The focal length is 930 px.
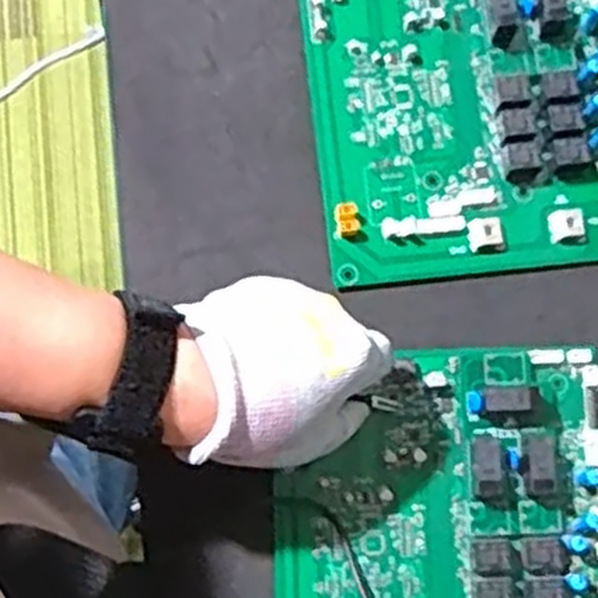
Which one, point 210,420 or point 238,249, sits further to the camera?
point 238,249

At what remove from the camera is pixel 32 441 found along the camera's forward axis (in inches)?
16.92

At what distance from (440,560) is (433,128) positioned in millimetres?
233

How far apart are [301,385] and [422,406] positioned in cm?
11.3

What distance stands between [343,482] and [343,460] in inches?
0.45

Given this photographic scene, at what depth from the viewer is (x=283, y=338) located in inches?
15.91

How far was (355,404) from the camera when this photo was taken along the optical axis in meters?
0.455

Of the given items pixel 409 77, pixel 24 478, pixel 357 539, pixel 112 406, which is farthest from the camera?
pixel 409 77

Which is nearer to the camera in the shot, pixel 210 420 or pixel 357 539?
pixel 210 420

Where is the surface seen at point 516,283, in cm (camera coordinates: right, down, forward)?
(11.7, -0.8, 49.5)

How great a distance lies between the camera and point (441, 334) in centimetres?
49.2

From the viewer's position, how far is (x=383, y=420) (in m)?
0.479

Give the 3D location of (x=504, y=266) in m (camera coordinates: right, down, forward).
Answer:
(0.111, -0.017, 0.498)

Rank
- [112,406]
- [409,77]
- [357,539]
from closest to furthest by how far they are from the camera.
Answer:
[112,406], [357,539], [409,77]

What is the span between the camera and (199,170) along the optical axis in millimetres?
517

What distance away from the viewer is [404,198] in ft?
1.661

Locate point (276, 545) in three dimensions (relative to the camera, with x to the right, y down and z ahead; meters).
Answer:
(-0.011, 0.126, 0.467)

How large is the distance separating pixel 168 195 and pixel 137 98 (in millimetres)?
57

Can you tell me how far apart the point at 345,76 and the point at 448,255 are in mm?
116

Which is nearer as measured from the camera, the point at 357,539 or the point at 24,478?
the point at 24,478

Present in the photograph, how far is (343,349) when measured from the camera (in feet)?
1.323

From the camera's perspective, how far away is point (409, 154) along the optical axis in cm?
51.1

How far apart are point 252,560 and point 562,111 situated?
0.290 m
